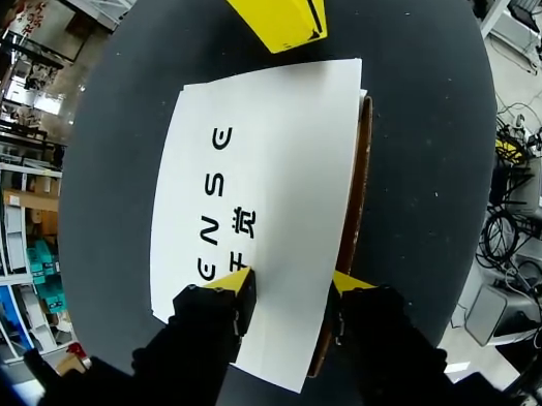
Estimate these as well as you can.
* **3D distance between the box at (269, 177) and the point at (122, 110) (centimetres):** 27
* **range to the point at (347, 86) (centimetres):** 9
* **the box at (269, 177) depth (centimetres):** 10
